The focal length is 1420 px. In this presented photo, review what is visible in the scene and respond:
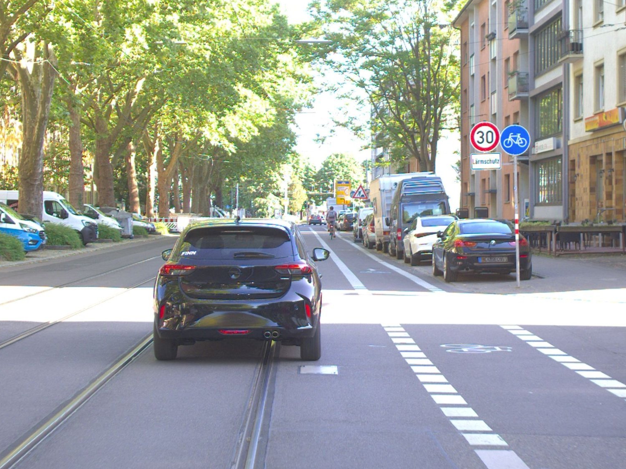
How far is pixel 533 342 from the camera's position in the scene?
55.7ft

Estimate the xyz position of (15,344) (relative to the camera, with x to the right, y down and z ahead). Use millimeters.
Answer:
(-3437, 1262, 16457)

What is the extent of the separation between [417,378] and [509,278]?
19.3 metres

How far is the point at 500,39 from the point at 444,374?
66101 millimetres

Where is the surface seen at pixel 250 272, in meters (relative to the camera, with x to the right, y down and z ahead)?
(-0.60, 0.37, 13.63)

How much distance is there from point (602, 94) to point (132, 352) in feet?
127

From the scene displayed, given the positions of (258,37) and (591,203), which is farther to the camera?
(258,37)

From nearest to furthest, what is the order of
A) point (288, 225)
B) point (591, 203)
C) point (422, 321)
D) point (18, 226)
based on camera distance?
point (288, 225) < point (422, 321) < point (18, 226) < point (591, 203)

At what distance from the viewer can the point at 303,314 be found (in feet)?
44.4

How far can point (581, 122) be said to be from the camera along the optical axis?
180 feet

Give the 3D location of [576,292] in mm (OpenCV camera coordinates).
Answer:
(4963, 1092, 26767)

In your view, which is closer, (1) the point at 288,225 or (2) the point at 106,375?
(2) the point at 106,375

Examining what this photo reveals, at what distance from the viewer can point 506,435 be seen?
10074 mm

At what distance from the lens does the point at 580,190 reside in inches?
2163

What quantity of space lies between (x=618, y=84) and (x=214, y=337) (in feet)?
122

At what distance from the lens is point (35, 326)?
62.8 feet

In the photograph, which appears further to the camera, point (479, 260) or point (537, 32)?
point (537, 32)

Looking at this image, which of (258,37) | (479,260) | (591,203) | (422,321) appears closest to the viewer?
(422,321)

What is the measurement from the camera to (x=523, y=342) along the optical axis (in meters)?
17.0

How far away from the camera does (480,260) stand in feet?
98.9

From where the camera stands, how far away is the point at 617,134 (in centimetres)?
4845

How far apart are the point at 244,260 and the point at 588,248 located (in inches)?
1208

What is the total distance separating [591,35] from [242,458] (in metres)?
47.2
